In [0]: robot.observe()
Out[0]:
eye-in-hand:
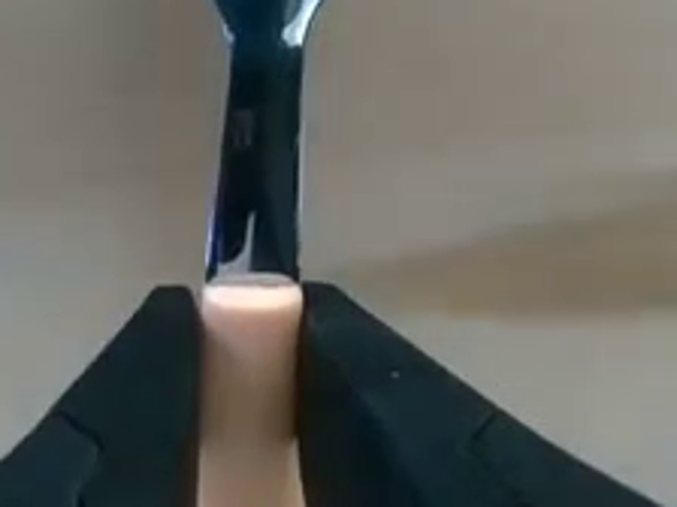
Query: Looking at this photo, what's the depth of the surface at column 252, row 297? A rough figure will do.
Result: 9 cm
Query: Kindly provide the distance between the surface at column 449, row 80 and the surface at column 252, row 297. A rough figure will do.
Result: 4 cm
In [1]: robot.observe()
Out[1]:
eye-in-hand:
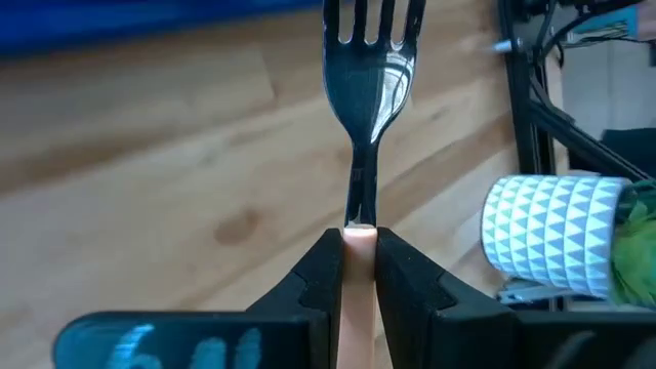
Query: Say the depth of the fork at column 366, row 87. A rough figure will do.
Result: 9 cm
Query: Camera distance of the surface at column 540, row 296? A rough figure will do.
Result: 44 cm
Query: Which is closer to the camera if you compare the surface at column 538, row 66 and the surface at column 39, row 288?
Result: The surface at column 39, row 288
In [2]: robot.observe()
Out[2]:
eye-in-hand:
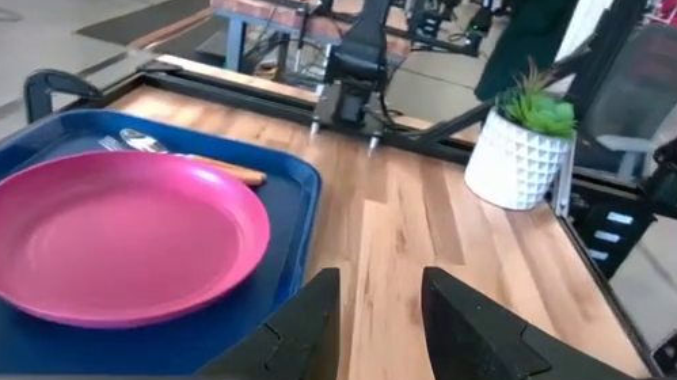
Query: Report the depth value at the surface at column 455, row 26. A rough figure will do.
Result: 204 cm
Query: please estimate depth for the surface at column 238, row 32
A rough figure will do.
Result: 179 cm
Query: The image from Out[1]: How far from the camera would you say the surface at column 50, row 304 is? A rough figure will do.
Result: 16 cm
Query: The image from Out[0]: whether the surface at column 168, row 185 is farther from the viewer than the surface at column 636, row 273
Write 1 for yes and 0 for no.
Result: 0
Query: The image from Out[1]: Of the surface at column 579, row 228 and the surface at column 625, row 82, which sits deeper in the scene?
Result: The surface at column 625, row 82
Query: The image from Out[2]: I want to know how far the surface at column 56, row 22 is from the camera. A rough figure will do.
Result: 354 cm
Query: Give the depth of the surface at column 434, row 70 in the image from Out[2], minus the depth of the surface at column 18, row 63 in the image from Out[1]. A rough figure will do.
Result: 380 cm
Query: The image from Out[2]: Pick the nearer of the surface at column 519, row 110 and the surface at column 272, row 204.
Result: The surface at column 272, row 204
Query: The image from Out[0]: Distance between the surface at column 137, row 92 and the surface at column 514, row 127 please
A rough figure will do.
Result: 5 cm
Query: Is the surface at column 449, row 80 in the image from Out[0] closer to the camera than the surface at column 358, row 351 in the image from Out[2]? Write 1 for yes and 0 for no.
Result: 1
